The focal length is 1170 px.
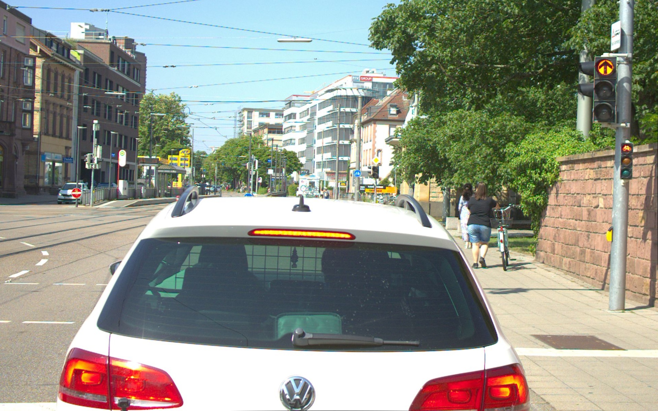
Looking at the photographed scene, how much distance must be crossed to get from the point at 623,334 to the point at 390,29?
16.5 meters

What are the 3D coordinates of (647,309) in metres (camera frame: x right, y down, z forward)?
(4.14, 1.38, 15.18)

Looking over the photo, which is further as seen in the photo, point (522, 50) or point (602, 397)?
point (522, 50)

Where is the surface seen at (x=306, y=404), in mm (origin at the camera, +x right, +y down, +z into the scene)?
(-62, 608, 3541)

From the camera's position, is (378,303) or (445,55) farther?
(445,55)

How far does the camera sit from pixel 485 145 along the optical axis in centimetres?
4005

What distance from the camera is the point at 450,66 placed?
28.1m

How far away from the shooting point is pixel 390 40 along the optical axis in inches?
1094

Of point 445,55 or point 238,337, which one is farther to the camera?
point 445,55

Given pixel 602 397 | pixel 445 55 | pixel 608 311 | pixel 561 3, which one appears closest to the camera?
pixel 602 397

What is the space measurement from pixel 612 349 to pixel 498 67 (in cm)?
1821

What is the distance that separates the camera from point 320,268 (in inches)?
154

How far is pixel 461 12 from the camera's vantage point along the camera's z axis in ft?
81.3

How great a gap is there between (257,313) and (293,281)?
165 millimetres

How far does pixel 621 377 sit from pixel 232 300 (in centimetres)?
609

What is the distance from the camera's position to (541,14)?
79.2 ft

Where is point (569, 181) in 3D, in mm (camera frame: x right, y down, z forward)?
(4360, -350, 21068)

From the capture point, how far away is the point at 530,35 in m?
25.4

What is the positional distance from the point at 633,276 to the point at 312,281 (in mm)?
11390

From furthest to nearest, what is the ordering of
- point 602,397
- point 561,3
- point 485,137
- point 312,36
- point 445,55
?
1. point 312,36
2. point 485,137
3. point 445,55
4. point 561,3
5. point 602,397

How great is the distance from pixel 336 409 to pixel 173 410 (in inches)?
20.8

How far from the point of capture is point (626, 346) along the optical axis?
11281 mm

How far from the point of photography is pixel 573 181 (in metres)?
20.9
